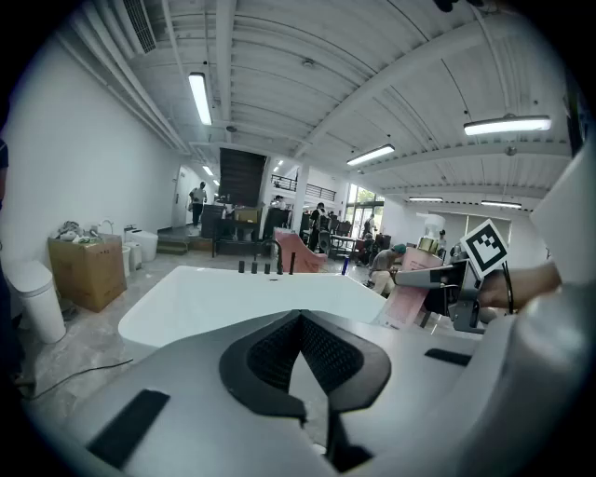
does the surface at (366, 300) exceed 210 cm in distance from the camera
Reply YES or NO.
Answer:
NO.
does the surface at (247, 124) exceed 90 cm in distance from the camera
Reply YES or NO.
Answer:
YES.
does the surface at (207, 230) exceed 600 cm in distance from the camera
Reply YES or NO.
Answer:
NO.
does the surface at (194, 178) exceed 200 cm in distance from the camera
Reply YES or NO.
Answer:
YES.
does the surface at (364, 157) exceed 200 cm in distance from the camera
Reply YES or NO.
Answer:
YES.
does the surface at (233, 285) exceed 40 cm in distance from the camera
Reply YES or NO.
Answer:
YES.
